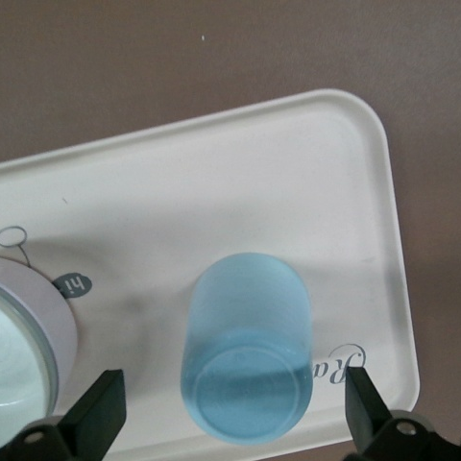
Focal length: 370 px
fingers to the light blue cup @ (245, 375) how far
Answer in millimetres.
19 mm
